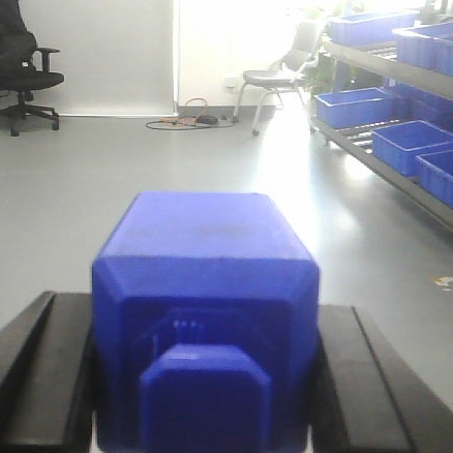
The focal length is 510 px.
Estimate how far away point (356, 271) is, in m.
2.198
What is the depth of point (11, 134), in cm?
381.5
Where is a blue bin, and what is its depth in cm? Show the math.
Position in the image: (205, 279)
Endpoints: (94, 330), (316, 330)
Apparent size = 316 − 94 = 222 px
True size ≈ 3.9 cm
Depth = focal length × true size / apparent size = 510 × 3.9 / 222 = 9.0 cm
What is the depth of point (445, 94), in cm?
226.7
